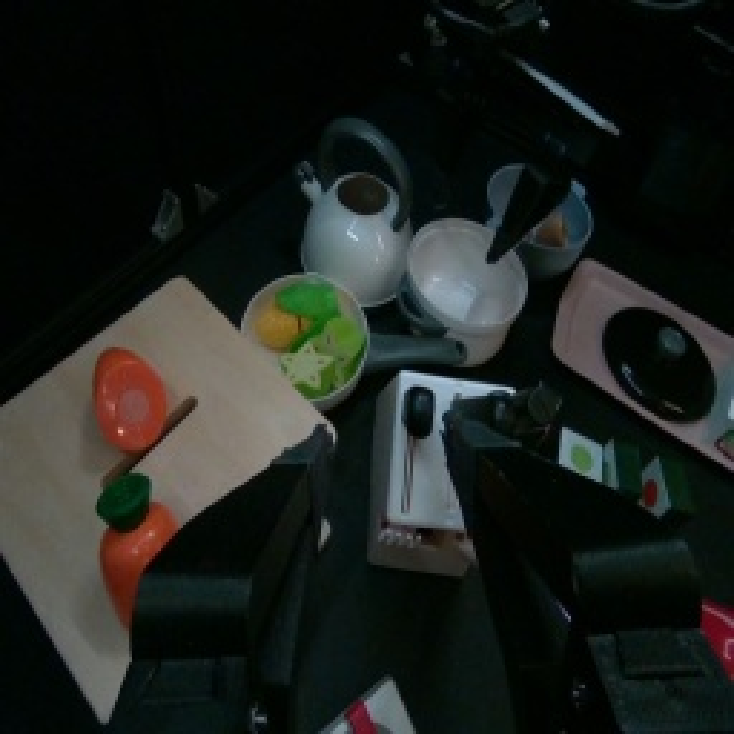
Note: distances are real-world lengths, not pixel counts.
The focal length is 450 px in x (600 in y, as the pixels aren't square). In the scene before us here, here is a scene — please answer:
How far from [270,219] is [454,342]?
258 millimetres

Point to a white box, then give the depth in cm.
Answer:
[425, 483], 25.7 cm

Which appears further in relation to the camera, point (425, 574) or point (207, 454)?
point (425, 574)

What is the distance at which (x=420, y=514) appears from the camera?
254 mm

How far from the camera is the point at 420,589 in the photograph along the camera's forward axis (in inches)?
13.76

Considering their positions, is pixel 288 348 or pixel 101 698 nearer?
pixel 101 698

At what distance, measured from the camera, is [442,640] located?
333 millimetres

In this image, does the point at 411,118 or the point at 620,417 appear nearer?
the point at 620,417

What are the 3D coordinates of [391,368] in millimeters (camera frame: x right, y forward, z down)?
(22, 439, -1)

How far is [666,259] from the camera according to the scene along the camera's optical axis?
636mm

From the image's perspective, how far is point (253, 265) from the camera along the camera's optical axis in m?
0.506

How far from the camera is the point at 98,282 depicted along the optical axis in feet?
1.448

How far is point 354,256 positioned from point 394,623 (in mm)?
269

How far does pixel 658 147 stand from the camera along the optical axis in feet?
2.068

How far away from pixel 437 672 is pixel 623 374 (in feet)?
1.074

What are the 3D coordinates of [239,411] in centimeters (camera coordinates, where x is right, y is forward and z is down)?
(-7.8, 27.3, 1.9)

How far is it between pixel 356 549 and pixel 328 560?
2.4 cm

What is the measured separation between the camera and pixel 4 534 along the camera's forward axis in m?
0.221

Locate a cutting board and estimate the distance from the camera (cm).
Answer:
(73,471), 24.1 cm
